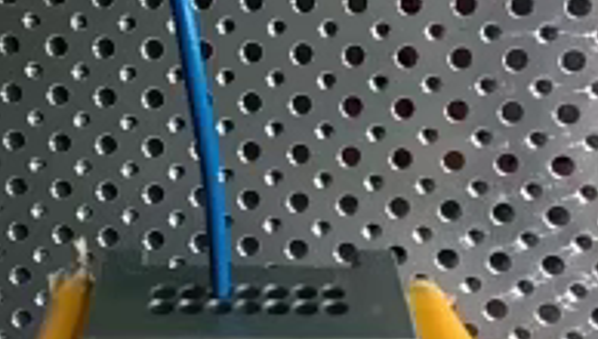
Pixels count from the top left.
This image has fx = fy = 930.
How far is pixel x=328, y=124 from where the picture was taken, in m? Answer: Approximately 0.370 m
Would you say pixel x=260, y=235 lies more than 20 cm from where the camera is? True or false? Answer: True
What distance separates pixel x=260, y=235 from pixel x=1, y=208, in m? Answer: Approximately 0.112 m
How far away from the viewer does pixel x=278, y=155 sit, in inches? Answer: Approximately 14.7 in
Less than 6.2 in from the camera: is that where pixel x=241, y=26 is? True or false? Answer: False
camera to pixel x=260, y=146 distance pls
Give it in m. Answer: Approximately 0.372 m
